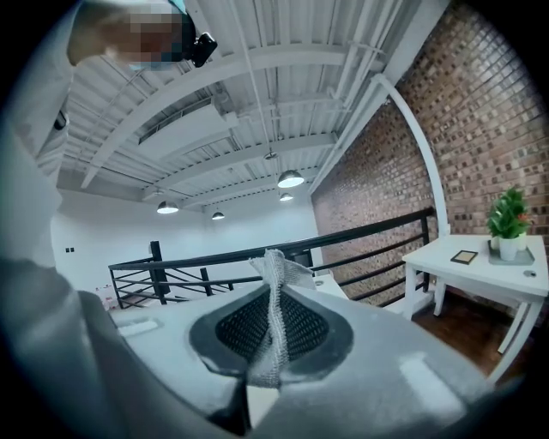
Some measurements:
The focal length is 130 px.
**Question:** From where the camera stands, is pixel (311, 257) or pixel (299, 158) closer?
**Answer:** pixel (299, 158)

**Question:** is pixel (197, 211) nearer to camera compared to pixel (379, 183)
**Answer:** no

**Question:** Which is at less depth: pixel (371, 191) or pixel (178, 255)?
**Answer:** pixel (371, 191)

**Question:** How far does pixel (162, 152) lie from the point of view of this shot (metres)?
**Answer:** 1.55 m

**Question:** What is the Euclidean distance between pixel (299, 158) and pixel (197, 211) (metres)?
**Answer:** 4.87 m

